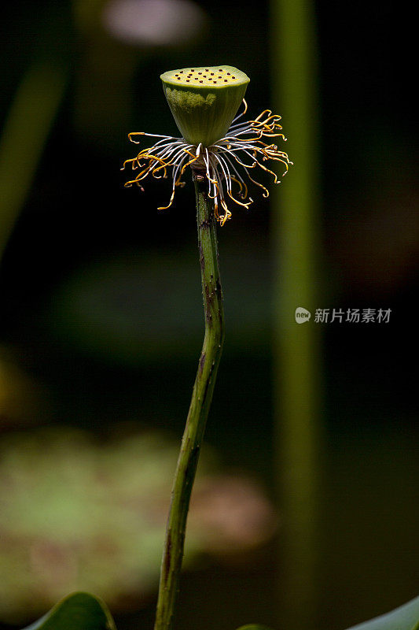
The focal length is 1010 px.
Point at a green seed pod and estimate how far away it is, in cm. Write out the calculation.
Pixel: (204, 100)
Edge pixels: (178, 127), (237, 68)
Size in pixels = √((237 - 178)² + (127 - 68)²) = 83 px
Actual size ≈ 4.1 cm
Depth = focal length · actual size / size in pixels = 1010 · 4.1 / 83 = 49.9 cm
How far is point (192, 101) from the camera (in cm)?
50.1
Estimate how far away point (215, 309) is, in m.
0.50
